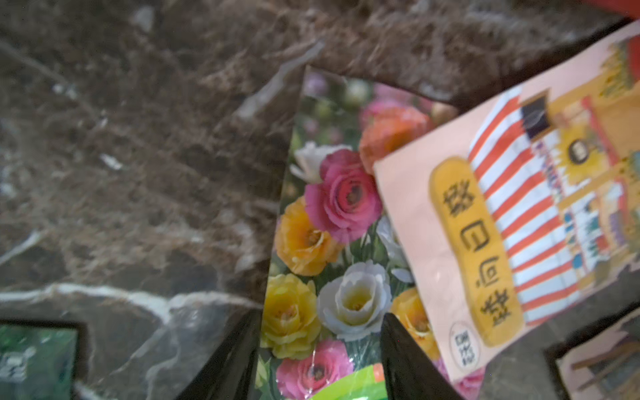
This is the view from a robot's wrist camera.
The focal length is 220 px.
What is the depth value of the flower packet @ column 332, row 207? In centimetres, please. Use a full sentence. From where the picture was taken, the flower packet @ column 332, row 207 is about 9.2 cm away.
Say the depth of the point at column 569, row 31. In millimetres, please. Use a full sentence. In camera coordinates, the point at column 569, row 31 has a depth of 101 mm.
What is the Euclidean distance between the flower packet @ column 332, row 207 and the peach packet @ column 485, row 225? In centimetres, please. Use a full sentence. The vector from the flower packet @ column 332, row 207 to the peach packet @ column 485, row 225 has a length of 6.7 cm.
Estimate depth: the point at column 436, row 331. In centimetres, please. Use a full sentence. The z-distance from the camera to the point at column 436, row 331 is 10.2 cm.
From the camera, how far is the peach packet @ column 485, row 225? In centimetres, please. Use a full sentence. The peach packet @ column 485, row 225 appears at a camera distance of 9.7 cm.
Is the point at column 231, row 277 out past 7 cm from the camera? Yes
